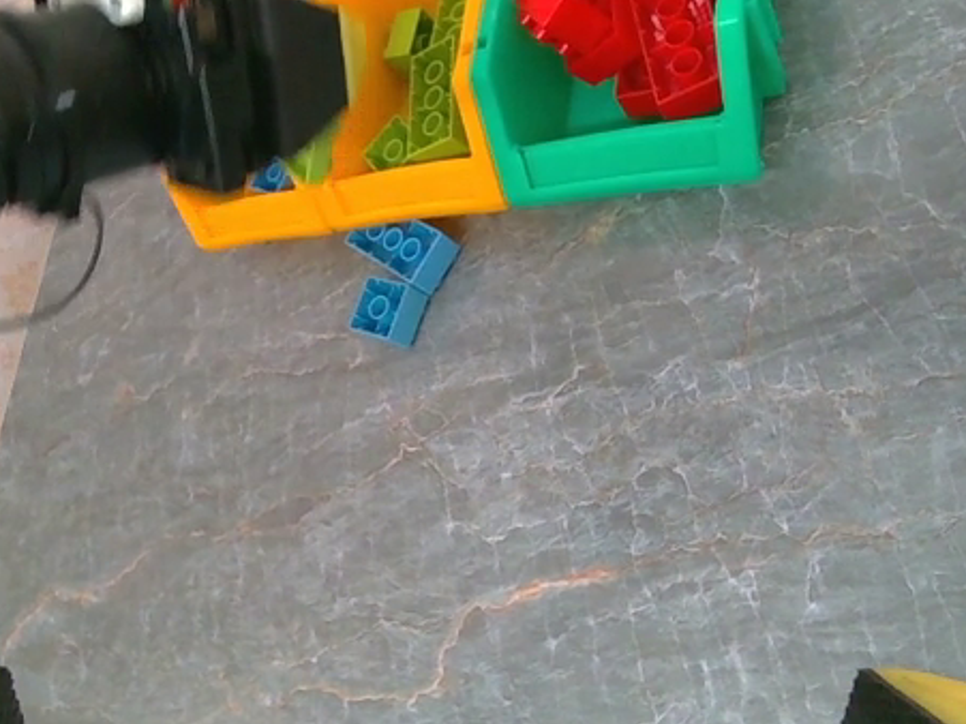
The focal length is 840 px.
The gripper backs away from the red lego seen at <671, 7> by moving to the left.
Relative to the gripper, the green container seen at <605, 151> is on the right.
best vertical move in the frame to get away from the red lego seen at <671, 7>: down
